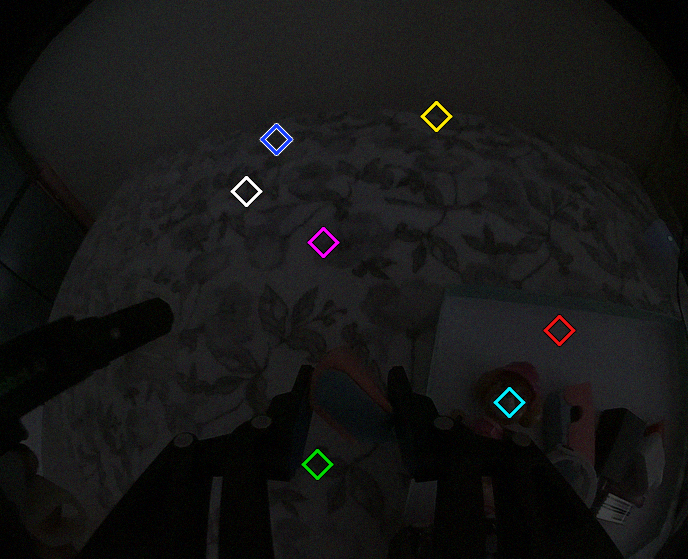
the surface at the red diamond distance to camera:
16.1 centimeters
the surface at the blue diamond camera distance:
36.2 centimeters
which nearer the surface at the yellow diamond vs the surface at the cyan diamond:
The surface at the cyan diamond
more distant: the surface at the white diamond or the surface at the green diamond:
The surface at the white diamond
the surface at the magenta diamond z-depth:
24.2 centimeters
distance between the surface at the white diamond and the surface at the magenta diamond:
15.4 centimeters
